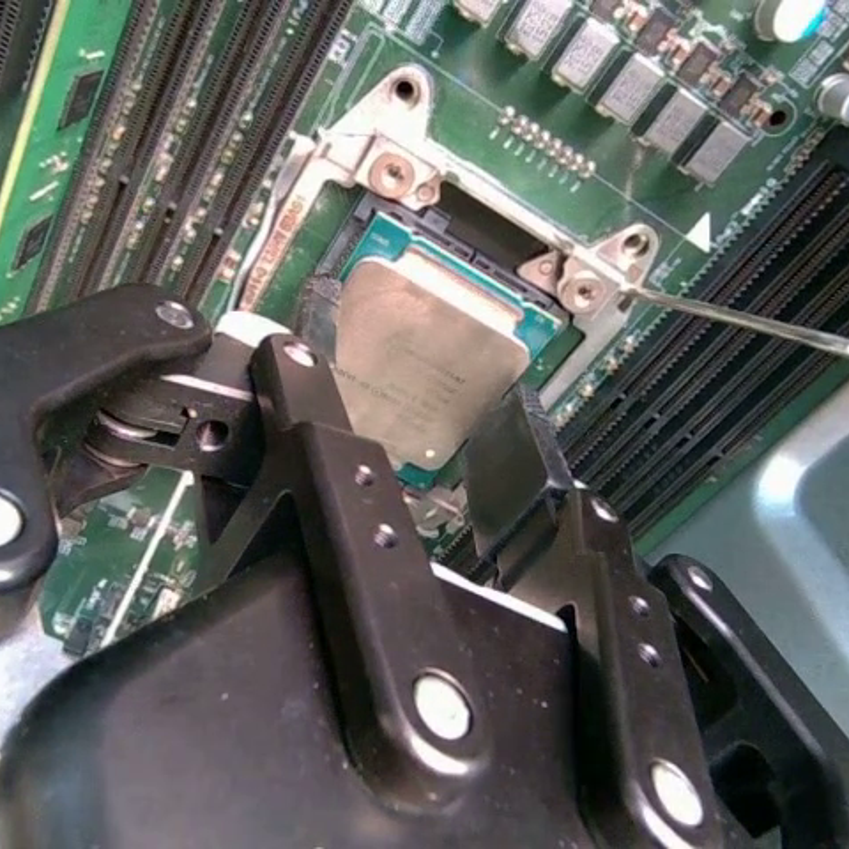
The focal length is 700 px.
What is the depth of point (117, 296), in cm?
10.2
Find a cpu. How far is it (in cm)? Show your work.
Pixel: (427, 345)
Edges: (339, 278), (491, 408)
Span in the image = √((491 − 339)² + (408 − 278)²) = 200 px
Actual span ≈ 4.4 cm
Depth = focal length × actual span / span in the image = 700 × 4.4 / 200 = 15.4 cm
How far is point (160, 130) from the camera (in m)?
0.13
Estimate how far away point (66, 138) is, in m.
0.12
